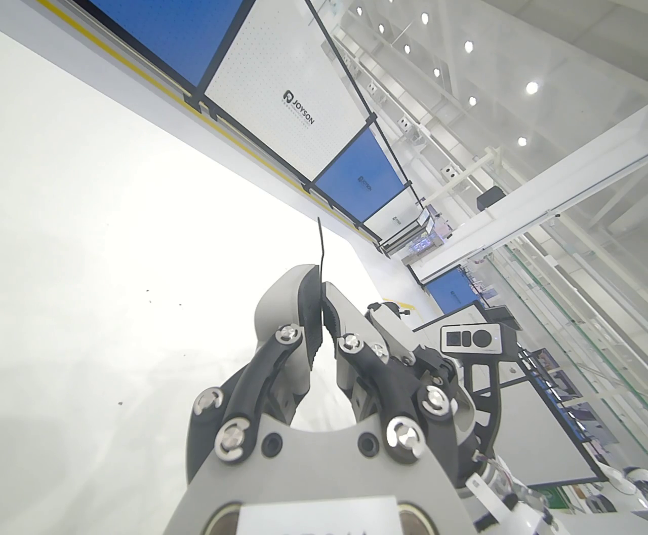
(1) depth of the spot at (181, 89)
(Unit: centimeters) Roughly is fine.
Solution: About 169 centimeters.
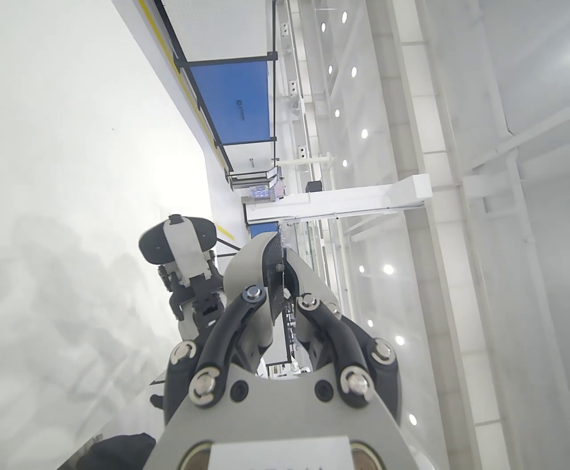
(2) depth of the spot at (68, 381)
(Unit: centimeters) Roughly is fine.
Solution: About 18 centimeters.
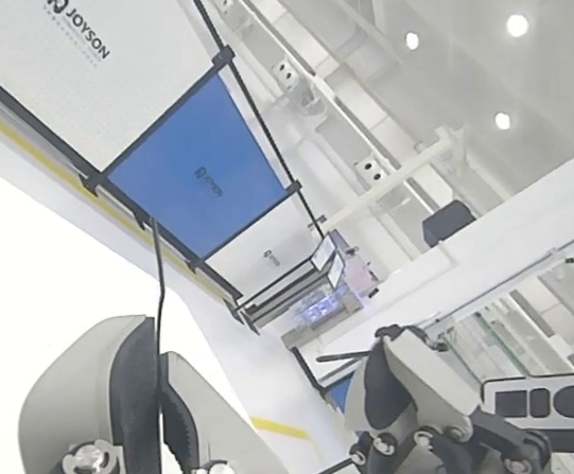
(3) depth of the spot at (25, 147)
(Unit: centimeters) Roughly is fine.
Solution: About 229 centimeters.
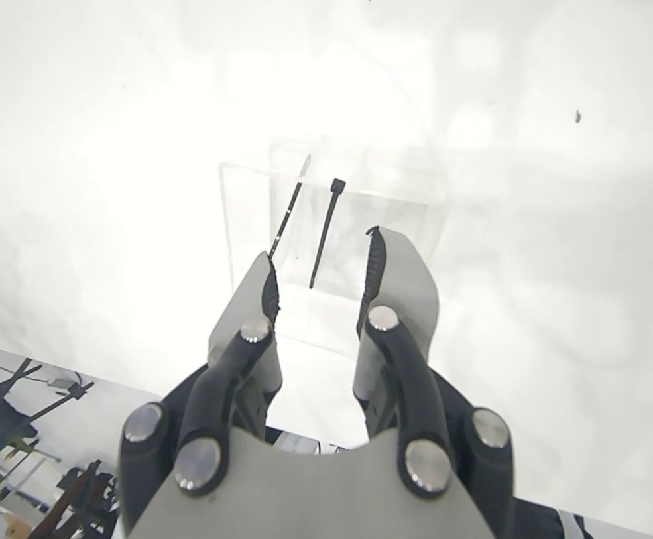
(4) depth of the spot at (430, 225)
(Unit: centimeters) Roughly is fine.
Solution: About 15 centimeters.
